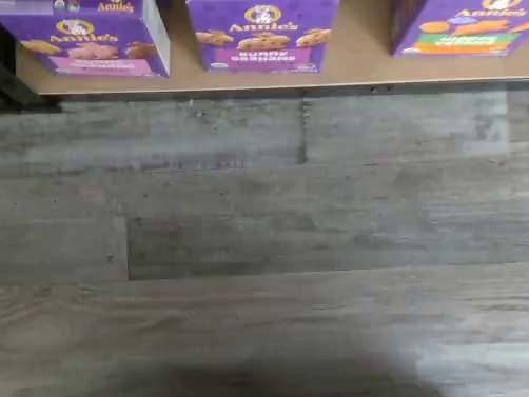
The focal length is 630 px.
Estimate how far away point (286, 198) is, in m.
0.830
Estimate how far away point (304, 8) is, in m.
0.592
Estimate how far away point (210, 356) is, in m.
0.818
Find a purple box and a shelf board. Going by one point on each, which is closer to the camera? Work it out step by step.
Purple box: pixel (255, 27), depth ≈ 63.2 cm
Shelf board: pixel (358, 57), depth ≈ 77.2 cm
Depths: 63.2 < 77.2
Answer: purple box
